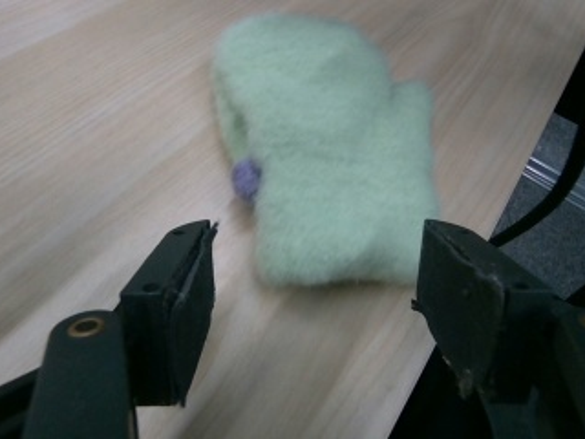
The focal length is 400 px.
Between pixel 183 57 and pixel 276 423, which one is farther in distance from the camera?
pixel 183 57

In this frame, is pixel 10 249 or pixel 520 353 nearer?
pixel 520 353

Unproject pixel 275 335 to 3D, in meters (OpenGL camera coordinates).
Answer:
(-0.005, -0.035, -0.118)

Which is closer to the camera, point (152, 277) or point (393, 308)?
point (152, 277)

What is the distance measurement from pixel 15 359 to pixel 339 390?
88mm

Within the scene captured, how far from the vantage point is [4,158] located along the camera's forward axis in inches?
5.20

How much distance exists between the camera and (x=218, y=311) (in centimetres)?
11.9

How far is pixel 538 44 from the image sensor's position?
226 millimetres

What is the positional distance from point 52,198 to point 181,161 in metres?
0.044

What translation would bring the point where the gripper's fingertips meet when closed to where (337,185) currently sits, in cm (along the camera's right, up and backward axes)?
(0.6, 1.8, -1.0)

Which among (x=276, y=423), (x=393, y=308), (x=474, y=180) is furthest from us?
(x=474, y=180)

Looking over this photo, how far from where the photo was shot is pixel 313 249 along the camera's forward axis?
114 mm

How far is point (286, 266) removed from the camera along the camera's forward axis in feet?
0.376

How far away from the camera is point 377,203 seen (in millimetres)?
124

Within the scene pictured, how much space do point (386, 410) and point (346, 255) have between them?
0.149 ft

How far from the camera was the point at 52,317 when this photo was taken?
11.0 centimetres

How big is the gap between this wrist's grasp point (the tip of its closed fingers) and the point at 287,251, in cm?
1.0

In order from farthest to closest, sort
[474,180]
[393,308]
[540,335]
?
[474,180], [393,308], [540,335]

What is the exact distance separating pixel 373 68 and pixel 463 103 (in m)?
0.063

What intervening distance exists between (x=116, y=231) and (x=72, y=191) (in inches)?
0.86

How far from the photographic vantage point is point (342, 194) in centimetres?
12.3

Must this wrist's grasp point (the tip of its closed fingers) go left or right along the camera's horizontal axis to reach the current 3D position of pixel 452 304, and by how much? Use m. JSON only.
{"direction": "right", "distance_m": 0.025}

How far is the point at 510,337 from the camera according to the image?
6.8 centimetres

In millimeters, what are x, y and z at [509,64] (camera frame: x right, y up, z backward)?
(115, 82, -211)

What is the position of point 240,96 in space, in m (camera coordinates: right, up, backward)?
(-0.018, 0.043, -0.137)

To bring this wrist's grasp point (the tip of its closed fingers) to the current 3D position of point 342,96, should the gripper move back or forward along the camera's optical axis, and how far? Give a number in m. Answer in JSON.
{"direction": "forward", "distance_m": 0.024}

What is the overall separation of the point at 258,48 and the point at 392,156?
63 mm
